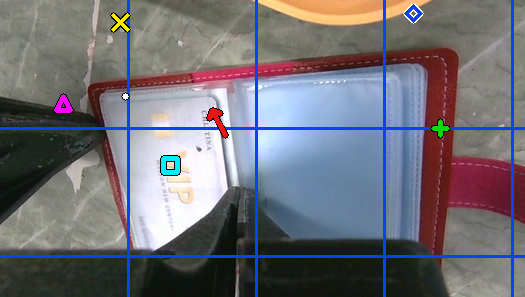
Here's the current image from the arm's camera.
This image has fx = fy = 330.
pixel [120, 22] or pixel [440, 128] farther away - pixel [120, 22]
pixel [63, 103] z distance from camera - 16.7 centimeters
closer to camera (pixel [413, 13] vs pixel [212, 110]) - pixel [413, 13]
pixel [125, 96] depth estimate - 15.0 centimeters
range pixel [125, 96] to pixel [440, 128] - 13.4 centimeters
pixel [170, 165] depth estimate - 15.3 centimeters
